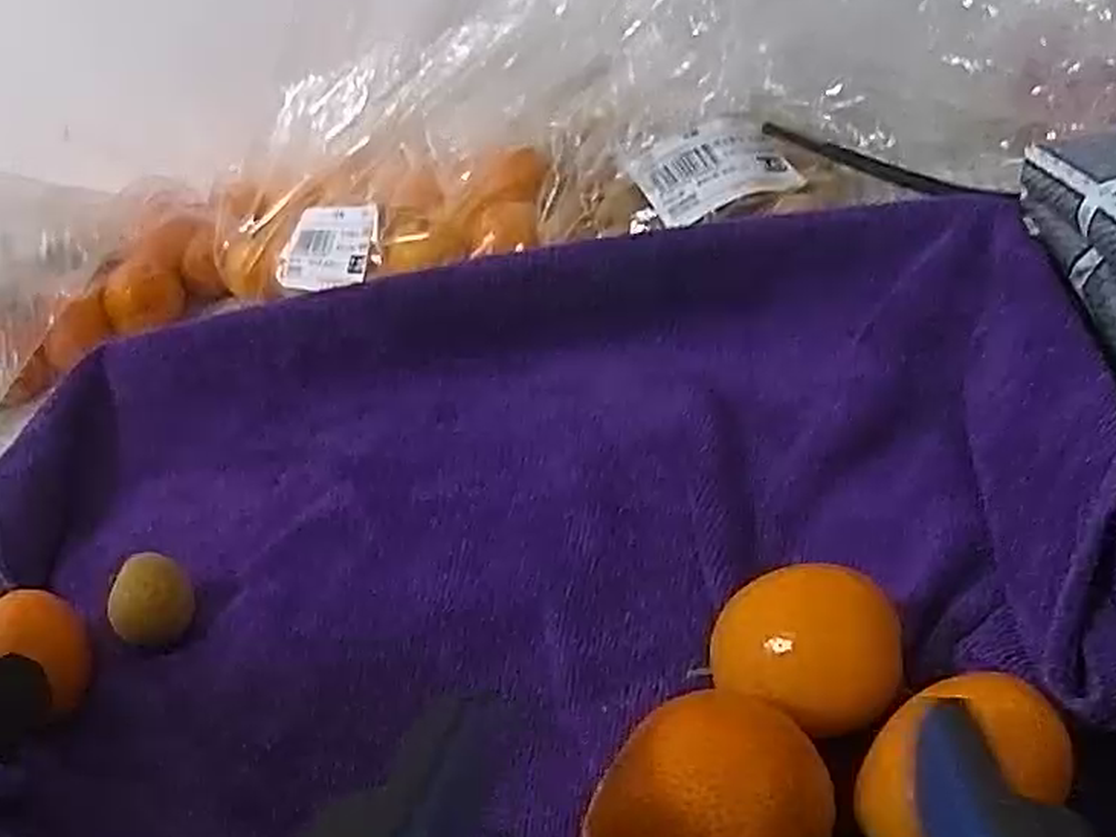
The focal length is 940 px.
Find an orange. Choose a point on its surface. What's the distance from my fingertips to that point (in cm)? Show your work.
Where the fingertips would meet: at (706, 735), depth ≈ 12.9 cm
Orange: at (712, 804), depth ≈ 12.9 cm
Forward = object depth − fingertip depth = 12.9 − 12.9 = 0.0 cm
Right of the fingertips ≈ 0.1 cm
Down from the fingertips ≈ 1.0 cm
Total distance = √(forward² + right² + down²) = √(0.0² + 0.1² + 1.0²) = 1.0 cm
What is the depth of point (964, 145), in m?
0.291
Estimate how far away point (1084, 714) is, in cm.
14.2
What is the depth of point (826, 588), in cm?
15.7
